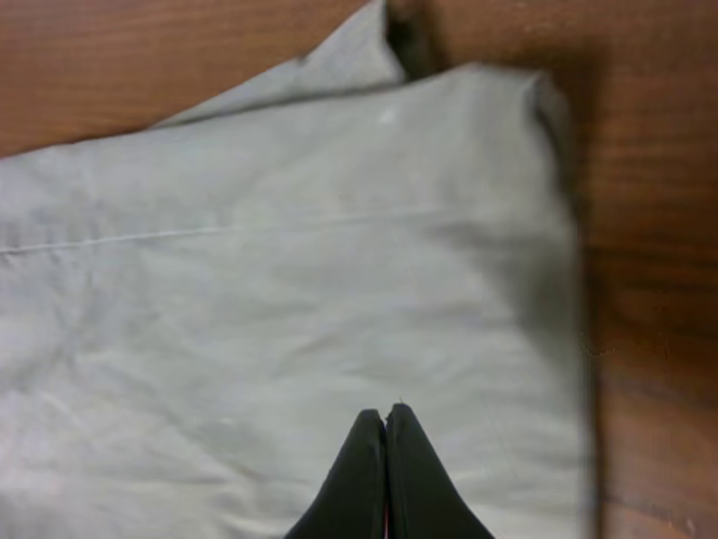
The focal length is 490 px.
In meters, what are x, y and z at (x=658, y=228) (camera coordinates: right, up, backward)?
(0.078, 0.011, -0.122)

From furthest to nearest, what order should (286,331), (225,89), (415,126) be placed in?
(225,89), (286,331), (415,126)

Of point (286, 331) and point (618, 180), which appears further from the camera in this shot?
point (286, 331)

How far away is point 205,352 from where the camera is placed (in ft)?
0.64

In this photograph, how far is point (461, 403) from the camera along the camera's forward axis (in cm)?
14.5

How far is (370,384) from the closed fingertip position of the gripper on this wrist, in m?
0.07

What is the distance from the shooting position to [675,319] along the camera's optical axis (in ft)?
0.39

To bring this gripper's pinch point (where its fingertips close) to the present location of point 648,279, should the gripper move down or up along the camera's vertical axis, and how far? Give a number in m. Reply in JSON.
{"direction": "up", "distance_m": 0.032}

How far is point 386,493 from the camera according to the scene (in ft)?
0.22

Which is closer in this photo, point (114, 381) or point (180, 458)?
point (180, 458)

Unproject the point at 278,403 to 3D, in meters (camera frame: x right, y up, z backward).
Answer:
(-0.029, -0.048, -0.177)

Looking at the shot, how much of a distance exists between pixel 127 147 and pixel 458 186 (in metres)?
0.15

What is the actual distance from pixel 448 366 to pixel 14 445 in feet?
0.78

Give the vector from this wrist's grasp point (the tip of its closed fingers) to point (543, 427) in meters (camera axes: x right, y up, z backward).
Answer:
(0.048, -0.010, -0.039)

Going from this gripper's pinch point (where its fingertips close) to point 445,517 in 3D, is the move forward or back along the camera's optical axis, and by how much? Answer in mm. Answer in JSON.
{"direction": "back", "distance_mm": 35}

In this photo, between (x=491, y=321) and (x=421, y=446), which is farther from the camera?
(x=491, y=321)

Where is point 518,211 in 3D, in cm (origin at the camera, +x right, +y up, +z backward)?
(4.6, 1.7, -13.7)

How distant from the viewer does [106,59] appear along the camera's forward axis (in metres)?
0.23

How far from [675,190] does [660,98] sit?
0.082 ft

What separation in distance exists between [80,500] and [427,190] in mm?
216

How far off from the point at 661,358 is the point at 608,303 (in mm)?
19

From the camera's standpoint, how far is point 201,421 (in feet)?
0.64

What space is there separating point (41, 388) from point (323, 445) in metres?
0.16

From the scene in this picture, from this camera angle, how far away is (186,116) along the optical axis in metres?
0.21

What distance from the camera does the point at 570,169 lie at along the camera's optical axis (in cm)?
13.3

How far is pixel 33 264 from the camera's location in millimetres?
253

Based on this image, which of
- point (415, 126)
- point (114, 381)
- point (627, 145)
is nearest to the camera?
point (627, 145)
